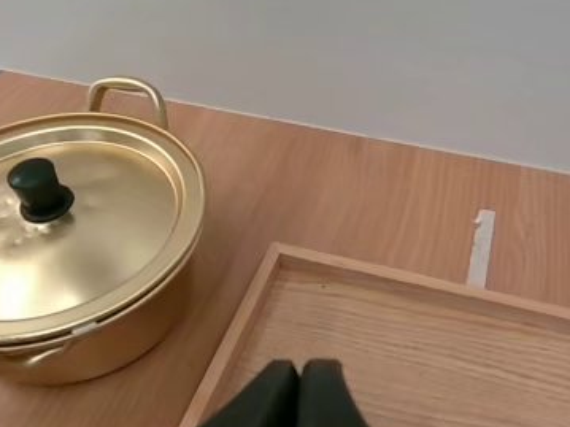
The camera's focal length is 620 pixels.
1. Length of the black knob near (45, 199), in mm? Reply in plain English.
Somewhere around 33 mm.
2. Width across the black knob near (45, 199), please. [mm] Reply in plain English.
Roughly 21 mm.
